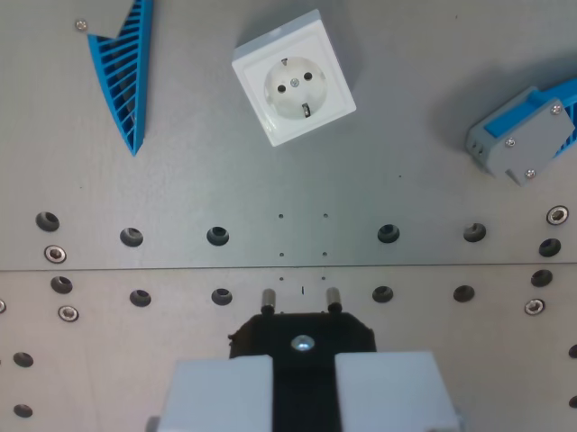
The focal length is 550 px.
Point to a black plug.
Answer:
(302, 338)

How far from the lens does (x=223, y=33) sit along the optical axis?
0.373 m

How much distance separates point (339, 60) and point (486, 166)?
126 millimetres

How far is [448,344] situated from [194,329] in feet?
0.760

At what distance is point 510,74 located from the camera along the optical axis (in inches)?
15.45

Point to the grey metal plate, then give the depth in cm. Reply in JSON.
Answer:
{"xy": [270, 189], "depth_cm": 42.7}

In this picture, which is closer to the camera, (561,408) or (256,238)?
(256,238)

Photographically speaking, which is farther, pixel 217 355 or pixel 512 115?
pixel 217 355

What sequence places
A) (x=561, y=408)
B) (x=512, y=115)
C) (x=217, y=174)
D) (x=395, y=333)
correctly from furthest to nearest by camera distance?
(x=561, y=408), (x=395, y=333), (x=217, y=174), (x=512, y=115)

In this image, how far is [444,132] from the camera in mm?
411

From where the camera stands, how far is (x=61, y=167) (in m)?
0.416

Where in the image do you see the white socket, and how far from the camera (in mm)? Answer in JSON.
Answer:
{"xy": [293, 78], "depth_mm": 355}

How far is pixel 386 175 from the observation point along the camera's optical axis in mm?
425

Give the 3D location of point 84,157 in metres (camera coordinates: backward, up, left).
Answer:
(-0.412, 0.052, 0.154)

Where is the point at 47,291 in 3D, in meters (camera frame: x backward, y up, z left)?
(-0.469, -0.054, 0.206)

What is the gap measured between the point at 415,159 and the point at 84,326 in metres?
0.317

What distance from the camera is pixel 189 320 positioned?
48.5cm

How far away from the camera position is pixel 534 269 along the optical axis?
470 millimetres

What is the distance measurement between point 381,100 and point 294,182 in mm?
89

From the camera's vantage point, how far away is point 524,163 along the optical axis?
380mm
